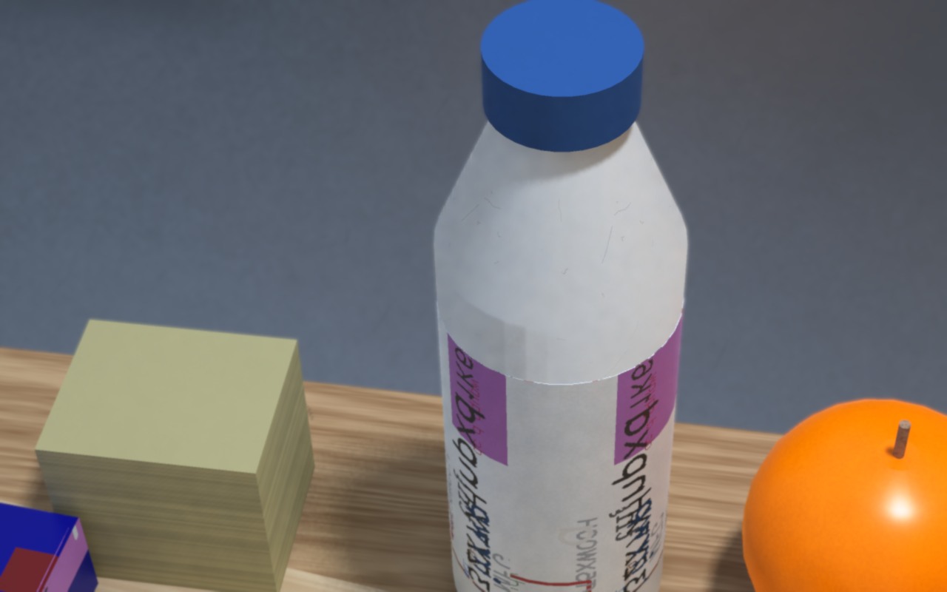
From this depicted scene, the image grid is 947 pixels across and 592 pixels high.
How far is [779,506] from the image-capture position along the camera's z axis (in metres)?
0.401

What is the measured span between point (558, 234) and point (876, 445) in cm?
10.1

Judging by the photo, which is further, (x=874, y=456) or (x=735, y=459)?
(x=735, y=459)

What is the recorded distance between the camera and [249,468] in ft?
1.346

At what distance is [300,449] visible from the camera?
452 mm

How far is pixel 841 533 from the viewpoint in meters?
0.389

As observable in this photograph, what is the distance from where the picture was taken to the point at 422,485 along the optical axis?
47.0cm

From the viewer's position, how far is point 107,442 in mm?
417

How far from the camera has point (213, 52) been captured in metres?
1.883

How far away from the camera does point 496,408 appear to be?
1.225 ft

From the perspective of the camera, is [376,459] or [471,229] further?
[376,459]

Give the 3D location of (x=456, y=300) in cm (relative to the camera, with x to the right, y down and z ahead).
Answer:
(-0.3, 0.1, 36.1)

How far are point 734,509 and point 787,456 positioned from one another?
0.057m

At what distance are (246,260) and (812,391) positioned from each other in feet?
1.719

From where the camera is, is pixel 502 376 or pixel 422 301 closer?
pixel 502 376

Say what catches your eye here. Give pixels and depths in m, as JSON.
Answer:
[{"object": "block", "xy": [181, 454], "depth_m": 0.414}]

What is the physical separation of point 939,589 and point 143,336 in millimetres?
194

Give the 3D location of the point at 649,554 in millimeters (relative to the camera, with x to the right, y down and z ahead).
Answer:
(41, 60, 420)
